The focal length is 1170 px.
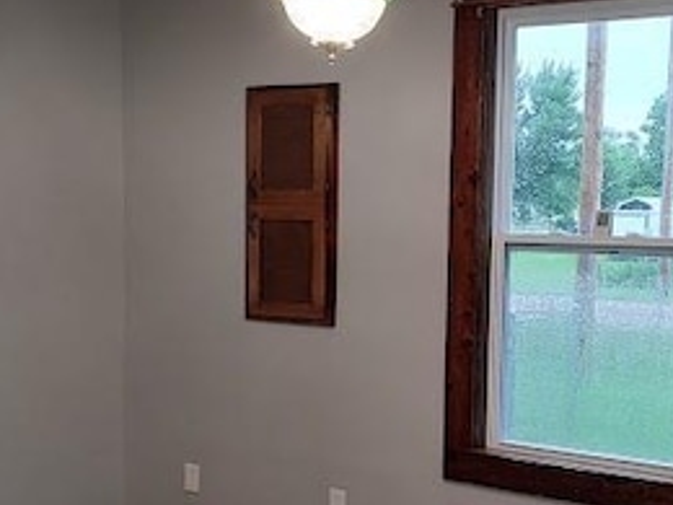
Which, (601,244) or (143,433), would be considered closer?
(601,244)

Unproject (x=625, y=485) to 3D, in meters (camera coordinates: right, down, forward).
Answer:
(0.92, 0.75, 3.66)

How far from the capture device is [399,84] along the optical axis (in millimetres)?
4185

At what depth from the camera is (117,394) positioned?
16.6 feet

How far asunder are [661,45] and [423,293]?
45.6 inches

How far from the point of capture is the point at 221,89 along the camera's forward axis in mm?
4714

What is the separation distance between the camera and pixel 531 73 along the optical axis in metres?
3.96

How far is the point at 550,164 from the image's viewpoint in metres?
3.92

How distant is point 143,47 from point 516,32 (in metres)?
1.70

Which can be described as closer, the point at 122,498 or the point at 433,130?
the point at 433,130

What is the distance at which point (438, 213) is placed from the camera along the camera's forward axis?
4.09 m

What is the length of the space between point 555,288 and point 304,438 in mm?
1182

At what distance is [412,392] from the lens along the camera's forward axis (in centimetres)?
416

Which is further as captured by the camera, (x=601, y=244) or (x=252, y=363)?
(x=252, y=363)

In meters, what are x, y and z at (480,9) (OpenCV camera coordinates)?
(0.49, -0.81, 3.99)

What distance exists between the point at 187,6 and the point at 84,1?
43cm

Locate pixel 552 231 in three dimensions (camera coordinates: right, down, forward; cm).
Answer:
(73, -7, 391)

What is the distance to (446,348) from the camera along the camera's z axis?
13.3 ft

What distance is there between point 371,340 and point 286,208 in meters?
0.62

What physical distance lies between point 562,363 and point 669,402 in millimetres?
400

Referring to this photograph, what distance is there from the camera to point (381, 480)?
13.9ft
